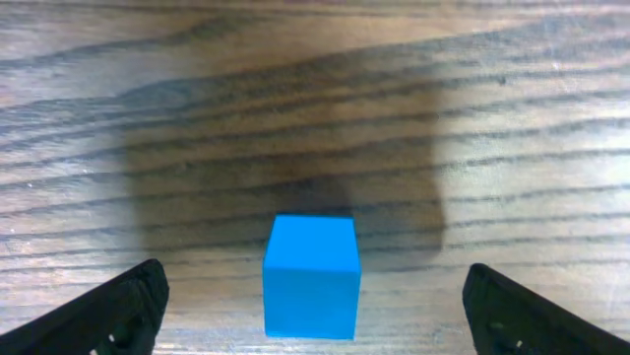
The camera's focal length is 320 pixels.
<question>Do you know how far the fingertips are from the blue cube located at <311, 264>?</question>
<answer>2.0 centimetres</answer>
